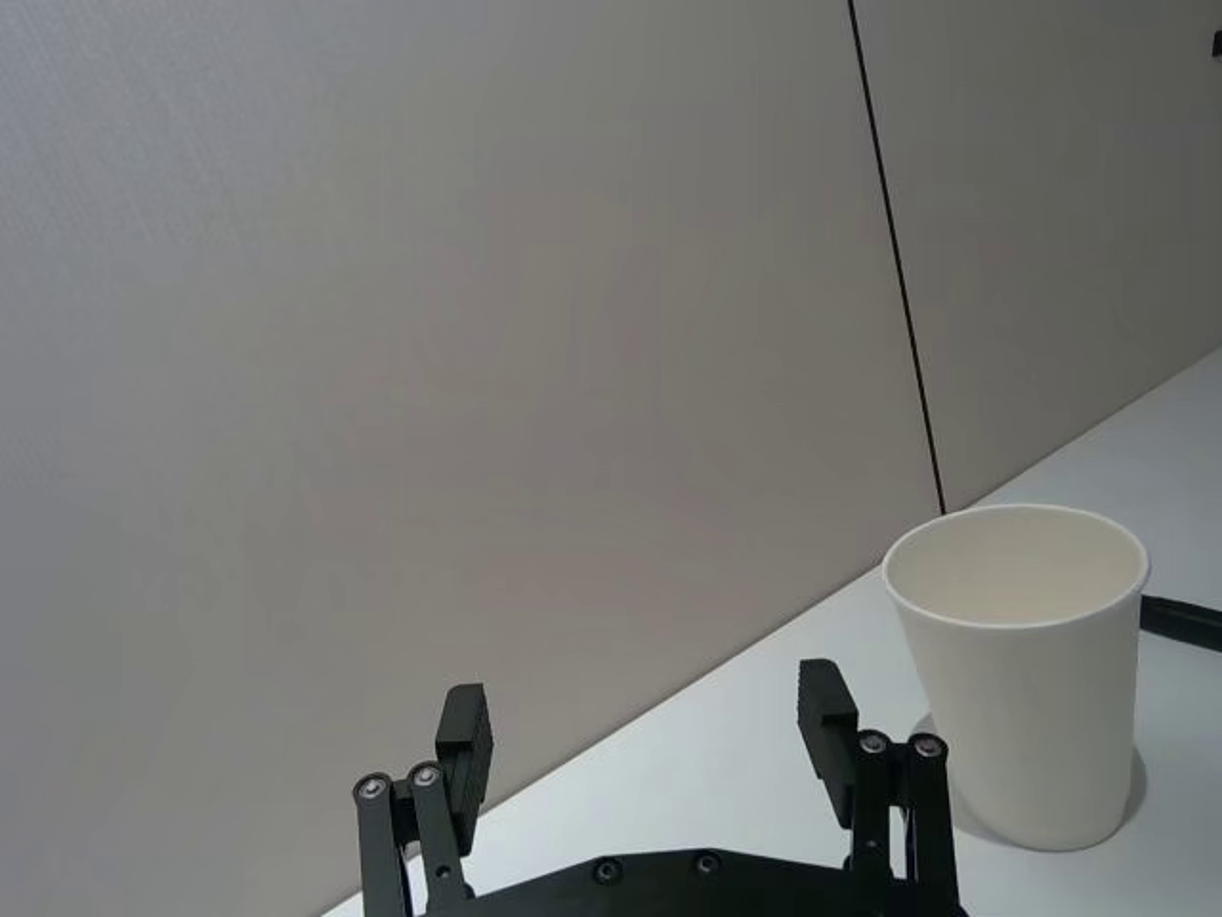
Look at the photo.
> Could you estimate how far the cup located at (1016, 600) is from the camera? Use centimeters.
31.2 cm
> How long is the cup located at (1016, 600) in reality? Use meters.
0.128 m
